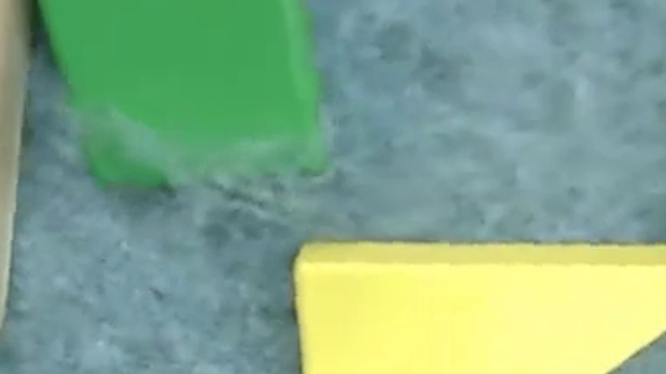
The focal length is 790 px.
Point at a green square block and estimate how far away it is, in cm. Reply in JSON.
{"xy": [175, 14], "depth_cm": 10.5}
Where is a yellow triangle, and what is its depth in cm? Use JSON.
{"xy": [441, 348], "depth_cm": 12.7}
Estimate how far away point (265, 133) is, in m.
0.112
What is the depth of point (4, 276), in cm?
13.2
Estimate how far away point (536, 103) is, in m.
0.116
